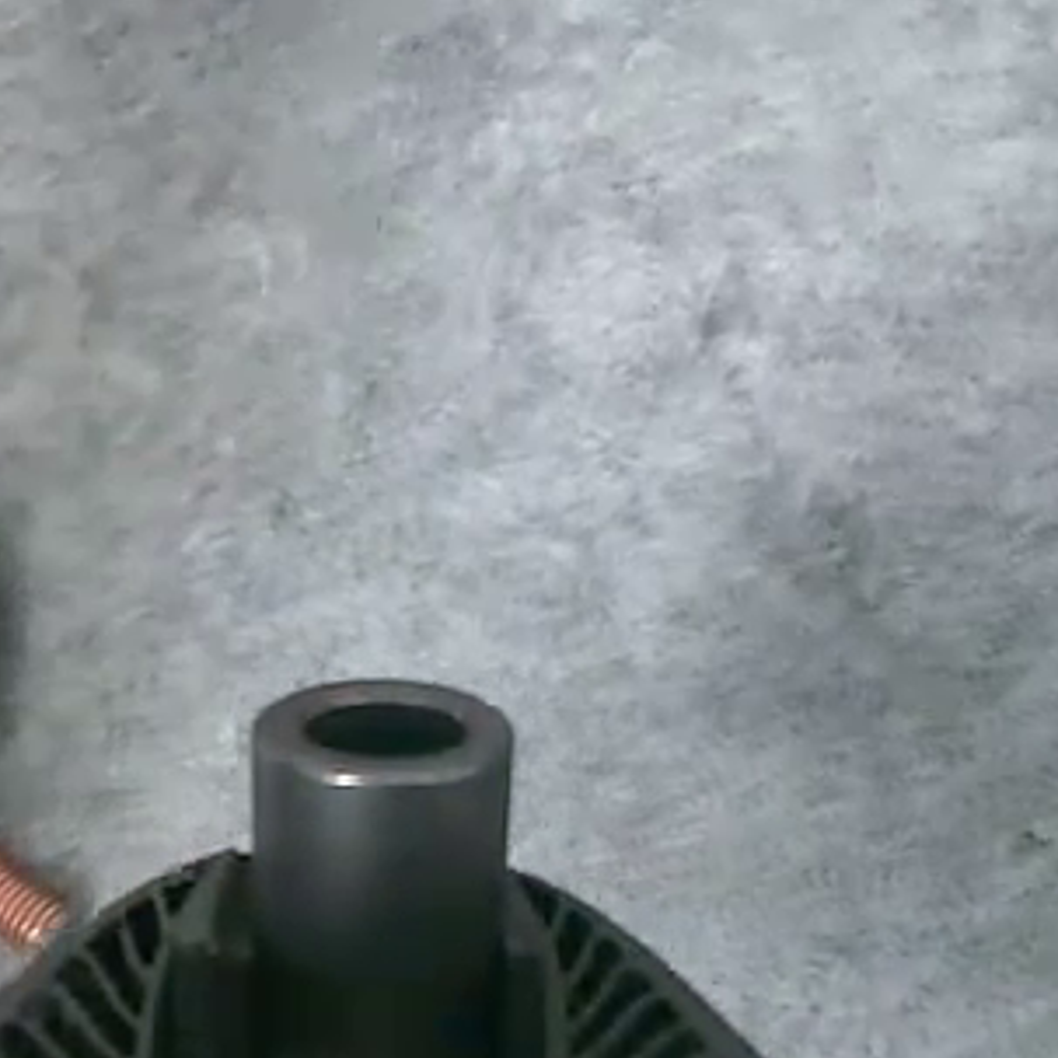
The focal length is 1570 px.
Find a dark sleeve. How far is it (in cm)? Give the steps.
Position in the image: (378, 846)
Endpoints: (258, 941), (499, 947)
Span in the image = sqrt((499 - 258)^2 + (947 - 941)^2) = 241 px
True span ≈ 1.8 cm
Distance = focal length * true span / span in the image = 1570 * 1.8 / 241 = 11.7 cm
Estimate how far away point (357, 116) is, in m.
0.254
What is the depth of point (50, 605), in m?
0.246
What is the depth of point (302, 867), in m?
0.113
